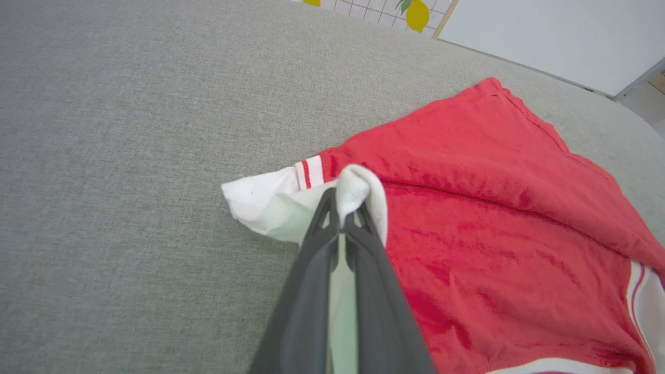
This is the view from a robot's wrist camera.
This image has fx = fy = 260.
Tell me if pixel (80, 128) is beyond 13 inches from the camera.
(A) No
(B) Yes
A

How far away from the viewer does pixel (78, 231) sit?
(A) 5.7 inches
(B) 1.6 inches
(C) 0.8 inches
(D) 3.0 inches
A

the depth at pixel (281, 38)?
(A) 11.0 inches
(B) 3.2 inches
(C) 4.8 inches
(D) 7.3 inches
A

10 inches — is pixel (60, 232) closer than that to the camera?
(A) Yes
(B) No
A

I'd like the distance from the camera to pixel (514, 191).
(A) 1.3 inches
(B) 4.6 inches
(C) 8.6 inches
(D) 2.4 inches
C

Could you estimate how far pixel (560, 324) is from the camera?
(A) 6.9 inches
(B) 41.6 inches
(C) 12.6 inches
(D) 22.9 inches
A

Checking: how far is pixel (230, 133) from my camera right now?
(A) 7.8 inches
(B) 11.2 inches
A

